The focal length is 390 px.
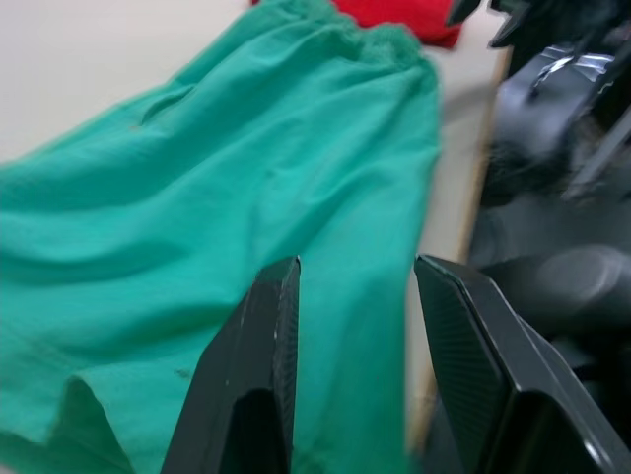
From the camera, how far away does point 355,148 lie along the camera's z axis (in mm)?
222

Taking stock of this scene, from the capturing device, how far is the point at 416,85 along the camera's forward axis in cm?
29.2

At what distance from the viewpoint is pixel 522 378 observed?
0.190ft

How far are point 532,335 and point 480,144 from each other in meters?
0.256

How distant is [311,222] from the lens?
180 mm

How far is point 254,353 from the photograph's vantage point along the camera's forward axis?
2.48 inches

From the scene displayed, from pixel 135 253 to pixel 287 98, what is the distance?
14.5 cm

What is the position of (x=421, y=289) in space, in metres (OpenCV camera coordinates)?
(0.027, 0.013, 0.097)

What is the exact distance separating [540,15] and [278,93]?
20.2 centimetres

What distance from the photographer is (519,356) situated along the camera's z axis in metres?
0.061

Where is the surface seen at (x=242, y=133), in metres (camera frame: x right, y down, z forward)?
(-0.042, -0.060, 0.225)

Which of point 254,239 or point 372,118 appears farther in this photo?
point 372,118

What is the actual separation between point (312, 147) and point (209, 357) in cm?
17.4

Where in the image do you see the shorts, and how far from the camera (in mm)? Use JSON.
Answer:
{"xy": [198, 178], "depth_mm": 188}

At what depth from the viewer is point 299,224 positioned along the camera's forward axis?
175 mm

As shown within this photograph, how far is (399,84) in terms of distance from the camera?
0.273 meters

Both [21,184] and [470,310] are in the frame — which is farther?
[21,184]

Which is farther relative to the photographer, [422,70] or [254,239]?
[422,70]
